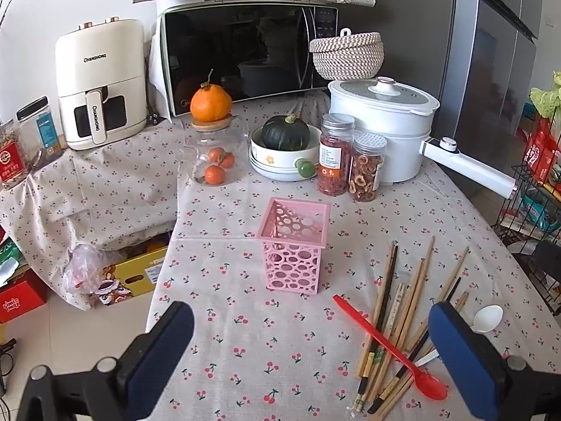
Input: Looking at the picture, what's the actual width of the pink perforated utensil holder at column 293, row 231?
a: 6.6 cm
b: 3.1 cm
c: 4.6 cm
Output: a: 6.6 cm
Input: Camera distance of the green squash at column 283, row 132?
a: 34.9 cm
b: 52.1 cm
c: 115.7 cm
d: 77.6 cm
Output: b: 52.1 cm
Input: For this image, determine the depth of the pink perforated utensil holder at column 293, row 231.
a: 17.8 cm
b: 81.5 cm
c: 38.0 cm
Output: c: 38.0 cm
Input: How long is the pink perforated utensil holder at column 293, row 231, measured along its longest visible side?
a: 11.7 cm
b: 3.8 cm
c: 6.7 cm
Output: a: 11.7 cm
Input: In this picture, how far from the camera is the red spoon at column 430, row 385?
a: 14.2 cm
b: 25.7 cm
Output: b: 25.7 cm
